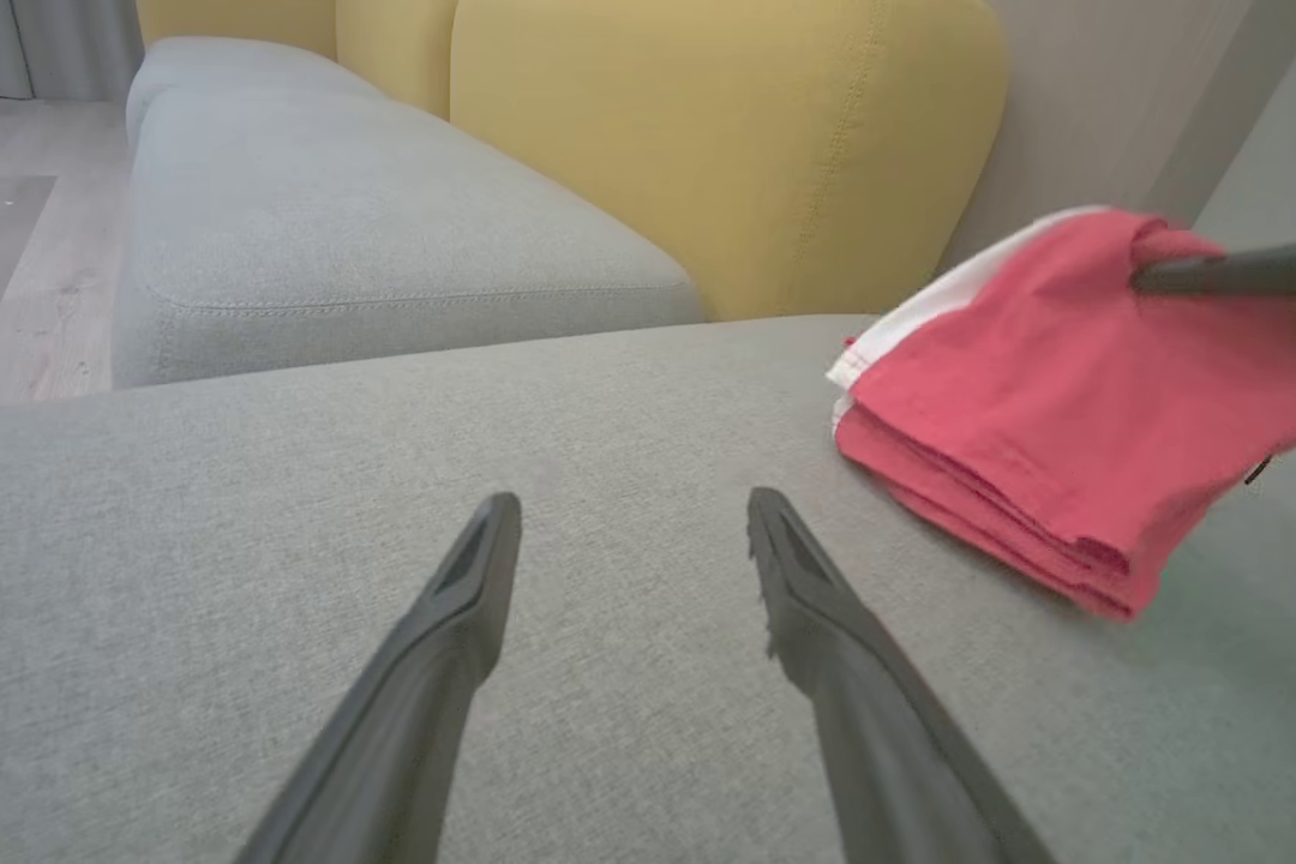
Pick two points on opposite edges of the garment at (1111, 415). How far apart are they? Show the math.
Actual size: about 12.1 cm
Endpoints: (984, 287), (1205, 509)
Size in the image = sqrt((1205 - 984)^2 + (509 - 287)^2) = 313 px
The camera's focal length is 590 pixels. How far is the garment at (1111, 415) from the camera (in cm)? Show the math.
Depth = focal length * actual size / size in the image = 590 * 12.1 / 313 = 22.8 cm
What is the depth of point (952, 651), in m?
0.208
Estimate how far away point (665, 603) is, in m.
0.200
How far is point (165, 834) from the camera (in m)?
0.122
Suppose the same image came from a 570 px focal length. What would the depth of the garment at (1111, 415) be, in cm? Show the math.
Depth = focal length * actual size / size in the image = 570 * 12.1 / 313 = 22.0 cm
